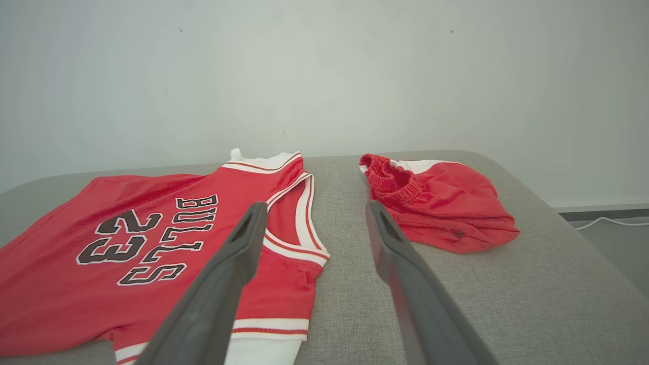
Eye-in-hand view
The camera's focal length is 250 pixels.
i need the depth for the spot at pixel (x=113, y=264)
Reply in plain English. 27.5 centimetres, roughly.
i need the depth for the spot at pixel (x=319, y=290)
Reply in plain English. 24.2 centimetres, roughly.
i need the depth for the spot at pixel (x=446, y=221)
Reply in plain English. 27.1 centimetres, roughly.
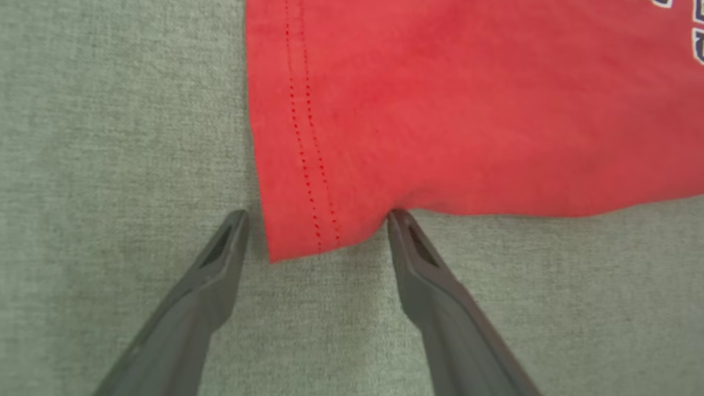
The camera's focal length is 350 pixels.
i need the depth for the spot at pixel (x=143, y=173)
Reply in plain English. 8.4 centimetres, roughly.
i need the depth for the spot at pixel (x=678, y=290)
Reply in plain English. 15.5 centimetres, roughly.
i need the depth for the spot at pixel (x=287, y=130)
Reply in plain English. 9.8 centimetres, roughly.
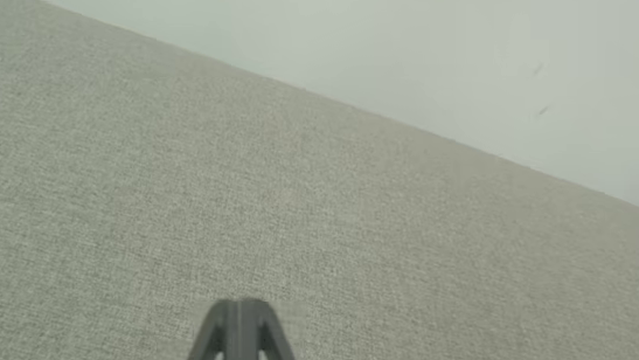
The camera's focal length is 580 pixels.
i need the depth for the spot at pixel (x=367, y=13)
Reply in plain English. 58.4 centimetres, roughly.
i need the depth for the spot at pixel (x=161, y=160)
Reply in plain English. 27.6 centimetres, roughly.
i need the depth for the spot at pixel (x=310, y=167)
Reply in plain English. 32.3 centimetres, roughly.
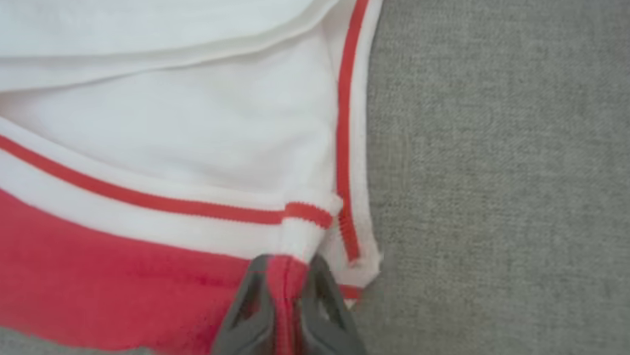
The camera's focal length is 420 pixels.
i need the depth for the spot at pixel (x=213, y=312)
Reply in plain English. 9.5 centimetres, roughly.
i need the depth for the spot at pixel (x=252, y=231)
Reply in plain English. 10.2 centimetres, roughly.
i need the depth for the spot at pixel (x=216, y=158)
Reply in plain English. 10.7 centimetres, roughly.
